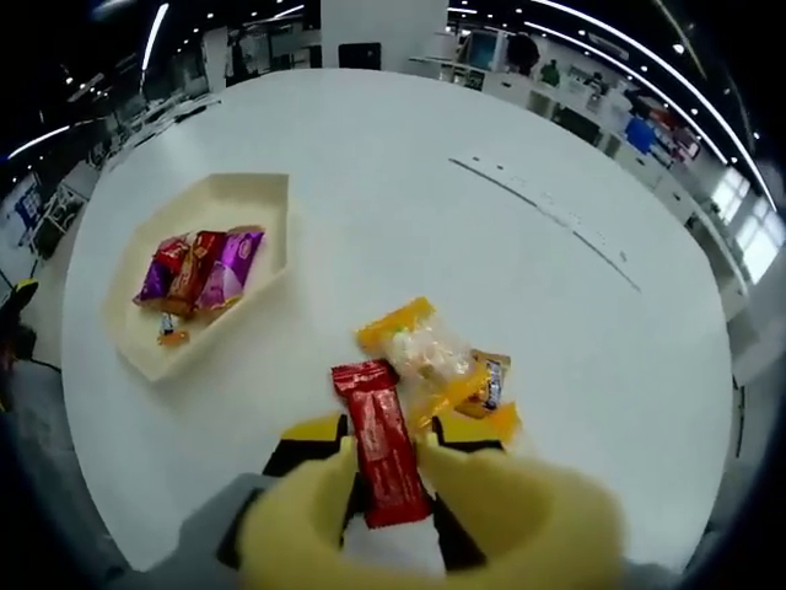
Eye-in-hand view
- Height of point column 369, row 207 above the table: 0.000 m.
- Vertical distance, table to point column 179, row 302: 0.019 m.
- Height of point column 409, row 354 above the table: 0.015 m.
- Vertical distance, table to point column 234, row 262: 0.021 m.
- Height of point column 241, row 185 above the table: 0.024 m.
